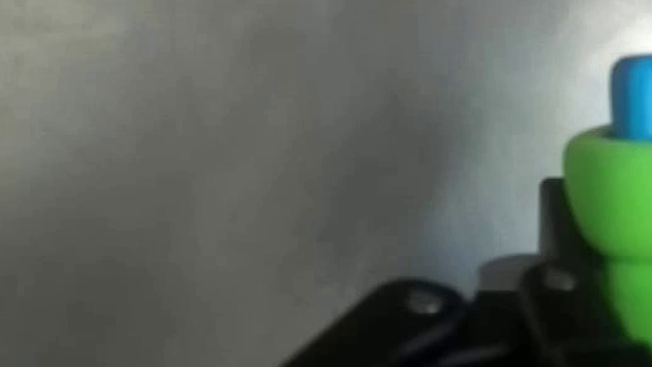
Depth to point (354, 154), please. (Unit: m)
It's roughly 0.238 m from the lens.
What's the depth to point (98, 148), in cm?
Around 24.4 cm.
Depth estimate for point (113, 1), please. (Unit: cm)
Looks like 23.7 cm.
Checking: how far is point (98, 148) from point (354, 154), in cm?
Roughly 6.3 cm.
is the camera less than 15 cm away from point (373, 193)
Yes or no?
no
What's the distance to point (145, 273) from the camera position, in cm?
Approximately 24.9 cm.
